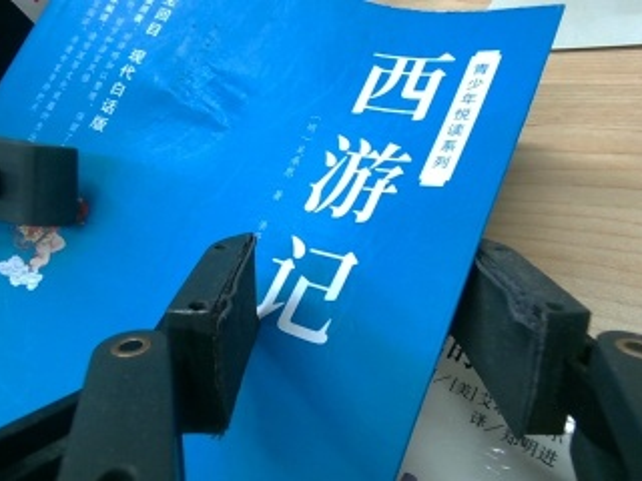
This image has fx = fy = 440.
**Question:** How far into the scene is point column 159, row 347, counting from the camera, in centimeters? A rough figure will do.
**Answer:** The depth is 7 cm.

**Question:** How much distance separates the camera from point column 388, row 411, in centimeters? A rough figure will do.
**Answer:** Around 8 cm.

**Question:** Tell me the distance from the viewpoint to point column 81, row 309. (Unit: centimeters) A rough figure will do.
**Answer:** It's 15 cm away.

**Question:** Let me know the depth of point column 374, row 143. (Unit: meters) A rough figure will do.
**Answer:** 0.14 m from the camera.

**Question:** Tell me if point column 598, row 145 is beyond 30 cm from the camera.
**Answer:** no

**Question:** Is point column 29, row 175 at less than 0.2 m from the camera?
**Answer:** yes

